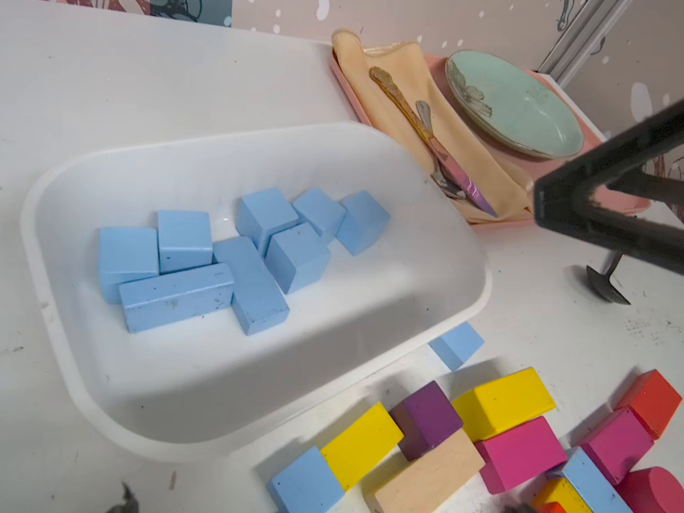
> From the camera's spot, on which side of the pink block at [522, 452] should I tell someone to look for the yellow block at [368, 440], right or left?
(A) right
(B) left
(B)
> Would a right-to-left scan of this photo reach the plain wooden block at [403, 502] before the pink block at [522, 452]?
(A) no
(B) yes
(A)
